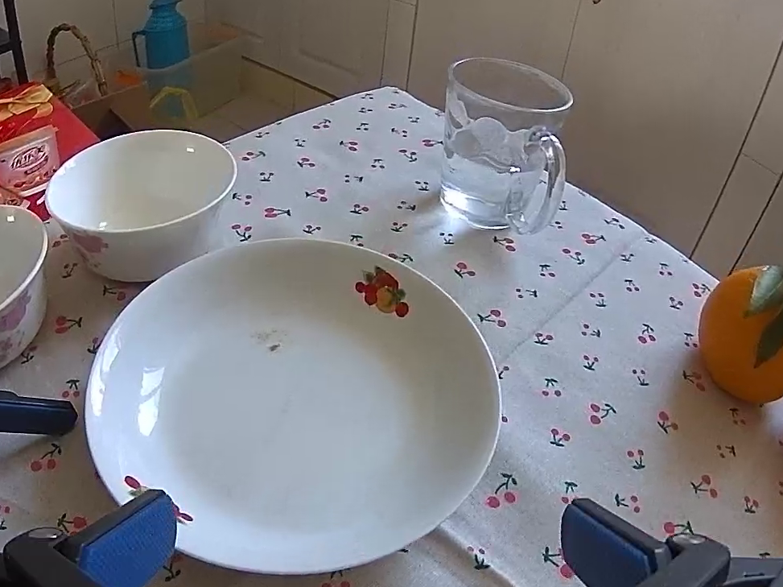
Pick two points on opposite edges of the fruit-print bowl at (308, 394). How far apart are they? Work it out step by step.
Actual size ≈ 17.8 cm
Edge pixels: (86, 413), (499, 399)
Size in the image = √((499 - 86)² + (413 - 399)²) = 413 px
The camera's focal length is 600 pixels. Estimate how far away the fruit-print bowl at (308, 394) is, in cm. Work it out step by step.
Depth = focal length × actual size / size in the image = 600 × 17.8 / 413 = 25.9 cm
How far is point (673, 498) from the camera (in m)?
0.27
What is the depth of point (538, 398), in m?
0.30
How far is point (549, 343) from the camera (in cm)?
32.8
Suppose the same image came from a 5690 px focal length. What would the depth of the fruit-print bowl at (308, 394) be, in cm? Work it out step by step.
Depth = focal length × actual size / size in the image = 5690 × 17.8 / 413 = 245.2 cm
